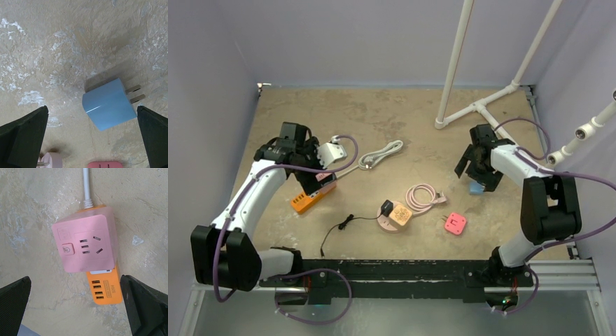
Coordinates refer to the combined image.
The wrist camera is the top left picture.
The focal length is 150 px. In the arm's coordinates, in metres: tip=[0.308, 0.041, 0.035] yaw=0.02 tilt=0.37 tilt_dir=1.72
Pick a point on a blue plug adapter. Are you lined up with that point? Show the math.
Blue plug adapter: at (108, 104)
Spot straight below the gripper: (92, 112)
Offset right in the image ≈ 0.014 m
Offset up in the image ≈ 0.011 m
Image right, in the arm's axes = (cos(yaw), sin(yaw)) = (cos(0.02), sin(0.02)) = (1.000, 0.020)
Image up, in the arm's axes = (-sin(yaw), cos(yaw)) = (-0.020, 1.000)
Move = offset right × image right + offset up × image up = 0.014 × (1.000, 0.020) + 0.011 × (-0.020, 1.000) = (0.014, 0.011) m
Target = tip + move = (0.308, 0.041) + (0.014, 0.011) = (0.322, 0.052) m
Length of the move = √(0.014² + 0.011²) = 0.018 m
Lined up (within 0.02 m)? 0.018 < 0.02, so yes
